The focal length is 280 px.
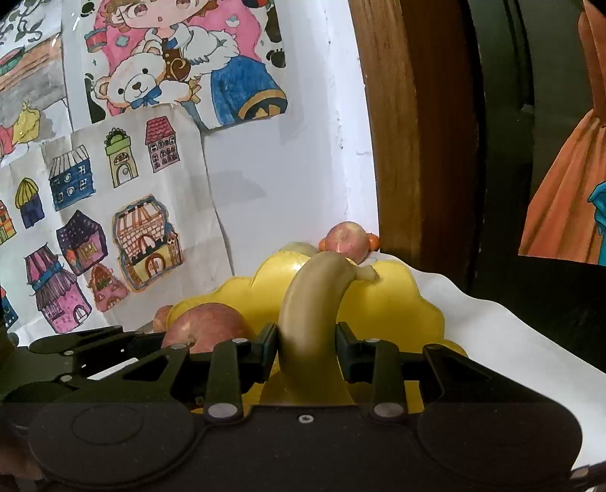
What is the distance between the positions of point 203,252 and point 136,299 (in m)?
0.109

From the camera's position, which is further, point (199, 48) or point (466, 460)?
point (199, 48)

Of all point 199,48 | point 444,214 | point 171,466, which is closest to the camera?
point 171,466

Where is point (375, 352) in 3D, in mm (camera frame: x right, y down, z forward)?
(23, 31, 89)

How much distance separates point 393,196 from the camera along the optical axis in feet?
1.282

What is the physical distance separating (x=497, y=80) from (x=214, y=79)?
468 mm

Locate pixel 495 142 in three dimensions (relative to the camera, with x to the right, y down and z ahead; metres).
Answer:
(0.353, -0.219, 0.406)

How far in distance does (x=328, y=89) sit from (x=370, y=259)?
0.890 ft

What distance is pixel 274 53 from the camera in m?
0.307

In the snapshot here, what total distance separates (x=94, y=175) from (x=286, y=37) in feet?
1.009

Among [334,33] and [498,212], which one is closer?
[334,33]

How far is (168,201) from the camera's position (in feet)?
0.998

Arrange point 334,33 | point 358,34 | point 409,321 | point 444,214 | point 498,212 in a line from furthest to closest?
1. point 498,212
2. point 444,214
3. point 334,33
4. point 358,34
5. point 409,321

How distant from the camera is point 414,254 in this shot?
408 mm

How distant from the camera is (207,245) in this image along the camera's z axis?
35.3cm

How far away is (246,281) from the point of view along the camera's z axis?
26.4cm

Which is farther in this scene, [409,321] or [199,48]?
[199,48]

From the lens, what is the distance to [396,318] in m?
0.208

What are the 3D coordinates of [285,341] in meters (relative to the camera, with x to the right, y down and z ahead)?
(-0.009, 0.036, 0.122)

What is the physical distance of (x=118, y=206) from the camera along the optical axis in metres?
0.269

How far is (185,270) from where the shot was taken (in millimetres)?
342

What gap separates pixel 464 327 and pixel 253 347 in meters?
0.267

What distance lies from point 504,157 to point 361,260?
1.153ft
